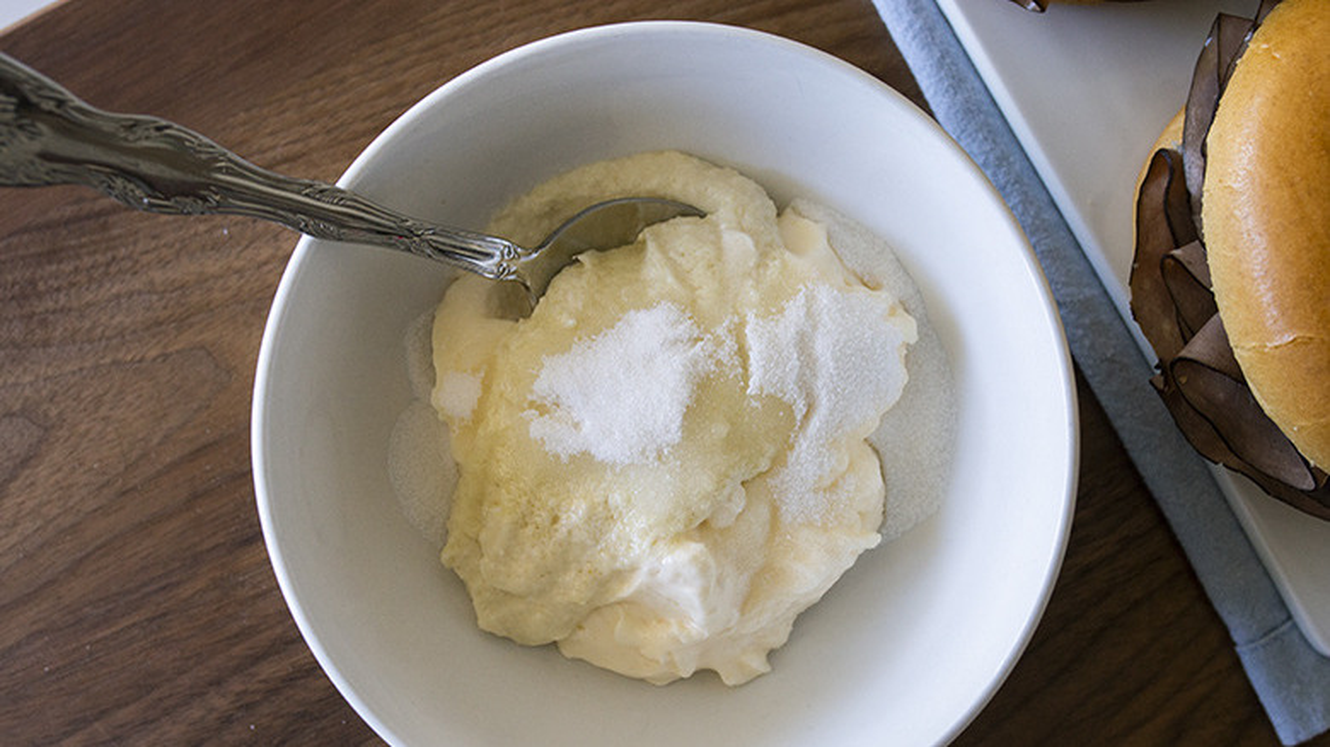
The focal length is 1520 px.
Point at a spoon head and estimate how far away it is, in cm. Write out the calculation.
Position in the image: (595, 236)
Endpoints: (519, 273), (691, 205)
Apparent size = √((691 − 519)² + (273 − 205)²) = 185 px
True size ≈ 3.8 cm
Depth = focal length × true size ÷ apparent size = 1520 × 3.8 ÷ 185 = 31.2 cm
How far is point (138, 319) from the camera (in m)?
0.32
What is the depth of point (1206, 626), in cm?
32.8
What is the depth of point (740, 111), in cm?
30.1
